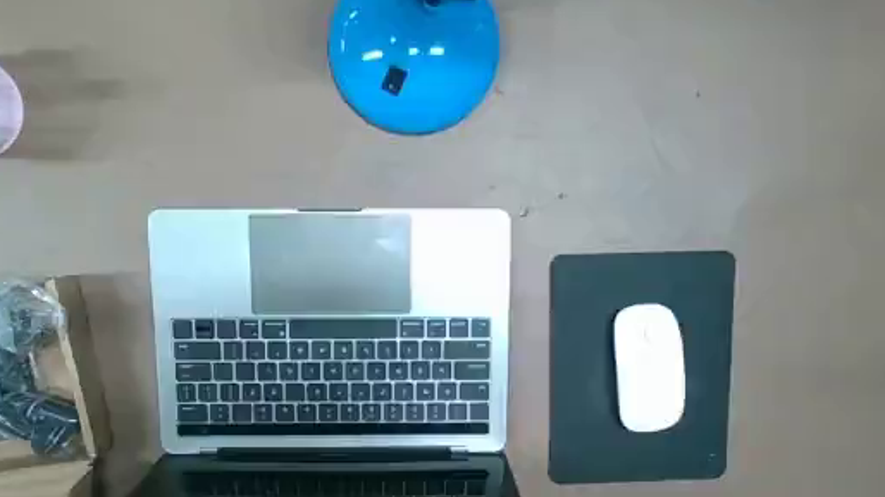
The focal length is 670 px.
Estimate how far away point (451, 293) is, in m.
0.574
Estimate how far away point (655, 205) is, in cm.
57.2
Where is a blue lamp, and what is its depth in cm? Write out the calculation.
Pixel: (414, 36)
Endpoints: (331, 67), (489, 4)
Size in the image = sqrt((489 - 331)^2 + (67 - 4)^2) = 170 px
True size ≈ 13.7 cm
Distance from the camera = focal length * true size / size in the image = 670 * 13.7 / 170 = 54.0 cm
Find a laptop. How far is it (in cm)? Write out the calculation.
Pixel: (334, 341)
Endpoints: (159, 402), (507, 399)
Size in the image = sqrt((507 - 159)^2 + (402 - 399)^2) = 348 px
True size ≈ 30.6 cm
Distance from the camera = focal length * true size / size in the image = 670 * 30.6 / 348 = 58.9 cm
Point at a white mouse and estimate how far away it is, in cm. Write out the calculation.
Pixel: (648, 332)
Endpoints: (645, 305), (654, 430)
Size in the image = sqrt((654 - 645)^2 + (430 - 305)^2) = 125 px
True size ≈ 11.1 cm
Distance from the camera = focal length * true size / size in the image = 670 * 11.1 / 125 = 59.5 cm
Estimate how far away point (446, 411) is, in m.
0.590
